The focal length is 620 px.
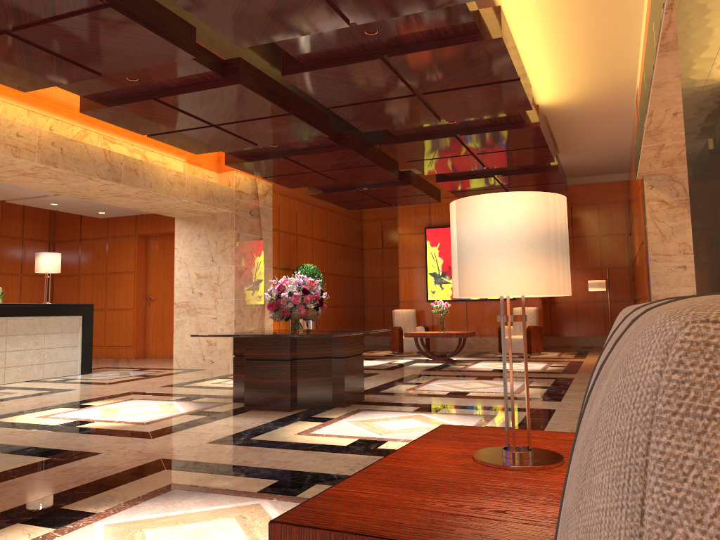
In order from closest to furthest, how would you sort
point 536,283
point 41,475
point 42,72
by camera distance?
point 536,283
point 41,475
point 42,72

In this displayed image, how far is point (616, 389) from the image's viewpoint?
0.27 m

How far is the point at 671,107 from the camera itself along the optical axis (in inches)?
222

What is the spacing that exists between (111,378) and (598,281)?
838 cm

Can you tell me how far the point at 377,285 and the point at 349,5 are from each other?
1287 centimetres

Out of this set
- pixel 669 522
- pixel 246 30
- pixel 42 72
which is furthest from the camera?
pixel 42 72

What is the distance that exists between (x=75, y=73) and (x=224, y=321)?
5796 millimetres

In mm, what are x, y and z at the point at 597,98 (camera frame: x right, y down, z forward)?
(3700, -2281, 9713)

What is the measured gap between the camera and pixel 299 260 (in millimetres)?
13945

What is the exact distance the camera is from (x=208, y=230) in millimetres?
11263

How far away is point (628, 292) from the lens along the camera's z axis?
1486 cm

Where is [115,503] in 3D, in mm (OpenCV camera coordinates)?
(-1252, 1322, 3193)

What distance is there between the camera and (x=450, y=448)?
6.28 feet

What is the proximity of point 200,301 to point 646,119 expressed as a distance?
7961 millimetres

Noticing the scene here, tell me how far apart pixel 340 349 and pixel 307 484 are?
111 inches

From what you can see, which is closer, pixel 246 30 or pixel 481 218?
pixel 481 218

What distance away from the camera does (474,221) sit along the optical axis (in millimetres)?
1712

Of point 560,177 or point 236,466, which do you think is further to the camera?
point 560,177

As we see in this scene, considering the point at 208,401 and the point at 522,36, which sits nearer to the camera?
the point at 208,401

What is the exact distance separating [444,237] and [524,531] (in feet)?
43.6

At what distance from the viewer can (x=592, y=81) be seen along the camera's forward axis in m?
8.95

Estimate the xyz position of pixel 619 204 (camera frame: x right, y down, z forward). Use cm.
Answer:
(629, -99, 1512)

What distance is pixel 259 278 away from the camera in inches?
461
